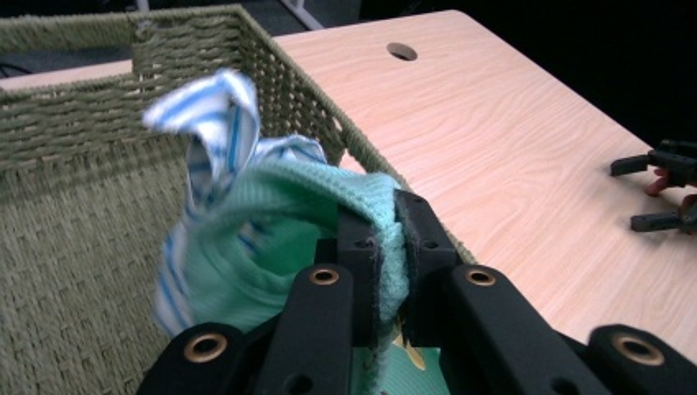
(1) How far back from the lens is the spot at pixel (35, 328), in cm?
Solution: 21.6 centimetres.
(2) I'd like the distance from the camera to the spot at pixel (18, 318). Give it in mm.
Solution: 217 millimetres.
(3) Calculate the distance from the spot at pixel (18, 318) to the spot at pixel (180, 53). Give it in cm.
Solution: 20.9 centimetres.
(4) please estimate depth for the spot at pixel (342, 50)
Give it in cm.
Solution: 50.7 centimetres.
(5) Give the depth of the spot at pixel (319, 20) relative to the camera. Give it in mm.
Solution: 1886 millimetres.
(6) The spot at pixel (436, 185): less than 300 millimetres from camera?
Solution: No.
